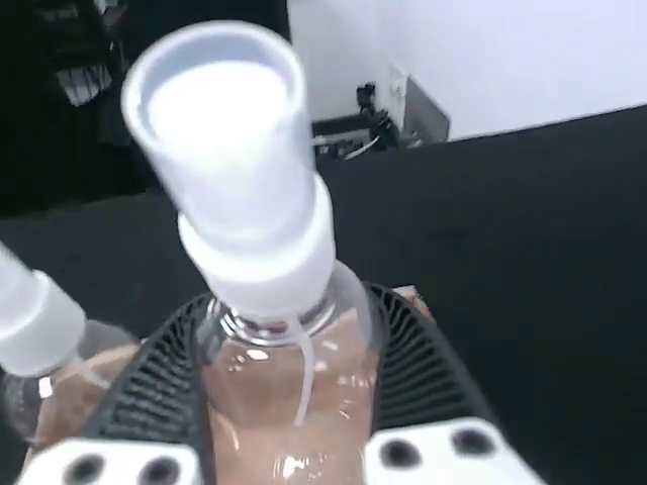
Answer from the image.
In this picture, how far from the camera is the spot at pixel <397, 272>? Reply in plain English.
It's about 0.273 meters away.

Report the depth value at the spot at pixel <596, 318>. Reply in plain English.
It's 0.239 meters away.

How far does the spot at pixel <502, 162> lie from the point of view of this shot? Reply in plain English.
About 0.338 meters from the camera.

